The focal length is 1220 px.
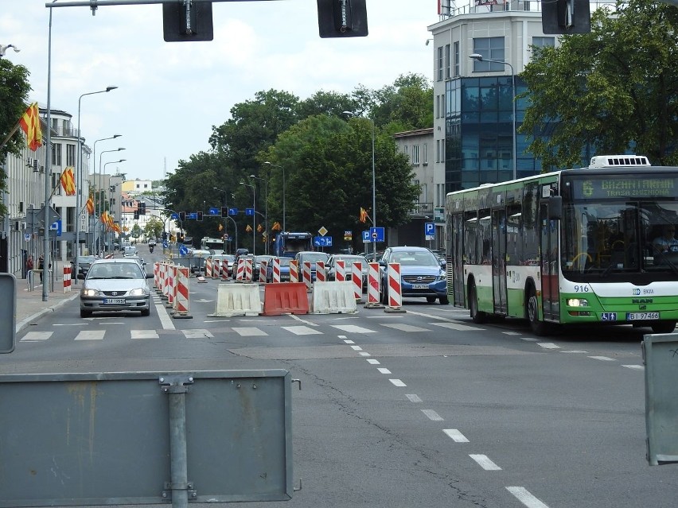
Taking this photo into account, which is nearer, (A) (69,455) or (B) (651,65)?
(A) (69,455)

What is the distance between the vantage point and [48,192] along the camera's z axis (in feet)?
141

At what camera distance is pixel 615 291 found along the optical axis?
20062mm

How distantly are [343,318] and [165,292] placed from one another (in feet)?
58.0

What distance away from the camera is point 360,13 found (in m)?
17.2

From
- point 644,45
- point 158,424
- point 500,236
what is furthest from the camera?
point 644,45

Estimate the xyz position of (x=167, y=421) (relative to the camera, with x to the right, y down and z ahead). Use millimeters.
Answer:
(-726, 711, 5152)

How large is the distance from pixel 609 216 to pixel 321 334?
612cm

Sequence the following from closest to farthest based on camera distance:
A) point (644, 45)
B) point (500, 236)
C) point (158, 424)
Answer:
point (158, 424) → point (500, 236) → point (644, 45)

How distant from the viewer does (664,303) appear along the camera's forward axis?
20234 mm

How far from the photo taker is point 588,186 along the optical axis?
66.6 feet

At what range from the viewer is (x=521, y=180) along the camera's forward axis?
74.7 feet

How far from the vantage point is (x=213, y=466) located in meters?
5.20

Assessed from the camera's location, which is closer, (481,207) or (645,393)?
(645,393)

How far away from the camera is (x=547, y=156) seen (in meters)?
44.7

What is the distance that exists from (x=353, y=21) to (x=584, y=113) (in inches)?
1032

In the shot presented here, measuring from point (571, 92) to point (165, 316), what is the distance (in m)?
18.2

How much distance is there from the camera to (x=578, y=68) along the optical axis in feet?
139

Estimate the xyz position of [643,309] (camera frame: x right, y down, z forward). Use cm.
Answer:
(504, 92, 2014)

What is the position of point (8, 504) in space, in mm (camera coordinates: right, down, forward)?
(-1416, 1073, 5211)

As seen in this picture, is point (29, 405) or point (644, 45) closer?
point (29, 405)

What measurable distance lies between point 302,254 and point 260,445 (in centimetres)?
5286

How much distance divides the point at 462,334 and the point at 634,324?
3192 mm
